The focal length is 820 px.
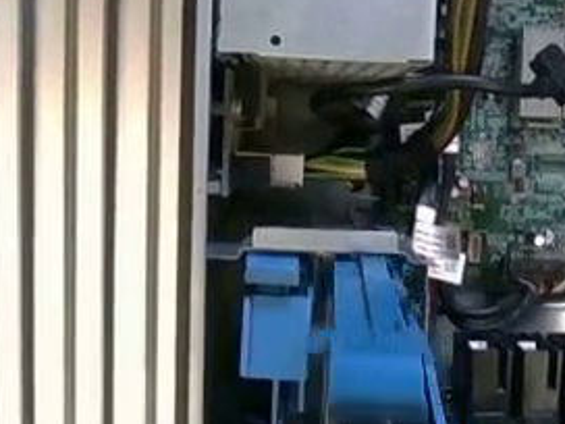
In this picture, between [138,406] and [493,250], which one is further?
[138,406]

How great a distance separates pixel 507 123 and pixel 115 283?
8.22 inches

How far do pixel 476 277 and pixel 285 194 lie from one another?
0.470 feet

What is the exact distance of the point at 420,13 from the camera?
23.3 cm

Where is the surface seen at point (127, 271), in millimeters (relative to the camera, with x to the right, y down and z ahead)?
(-77, 30, 415)

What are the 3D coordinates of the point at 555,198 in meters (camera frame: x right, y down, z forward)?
(0.133, -0.007, 0.389)

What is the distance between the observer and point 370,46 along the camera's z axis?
23.5 centimetres

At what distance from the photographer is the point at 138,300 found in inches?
16.41

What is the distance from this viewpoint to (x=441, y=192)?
0.336 meters

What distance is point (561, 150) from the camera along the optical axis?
0.387m

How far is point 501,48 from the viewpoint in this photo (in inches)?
14.98

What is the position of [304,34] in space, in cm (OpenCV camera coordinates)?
(0.6, -5.1, 23.4)

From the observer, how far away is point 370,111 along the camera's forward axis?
375 millimetres

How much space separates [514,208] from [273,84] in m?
0.130

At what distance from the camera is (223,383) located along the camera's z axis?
0.924 feet

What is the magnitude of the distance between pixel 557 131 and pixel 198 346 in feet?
0.744

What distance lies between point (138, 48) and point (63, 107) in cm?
4.6

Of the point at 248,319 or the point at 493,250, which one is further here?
the point at 493,250

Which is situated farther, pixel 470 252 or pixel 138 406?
pixel 138 406

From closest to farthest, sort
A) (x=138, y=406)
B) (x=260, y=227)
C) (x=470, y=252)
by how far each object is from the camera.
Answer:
(x=260, y=227) < (x=470, y=252) < (x=138, y=406)

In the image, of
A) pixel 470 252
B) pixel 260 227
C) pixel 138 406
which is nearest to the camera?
pixel 260 227

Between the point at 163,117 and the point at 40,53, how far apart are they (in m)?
0.066

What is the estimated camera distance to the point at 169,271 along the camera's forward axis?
41.4 centimetres
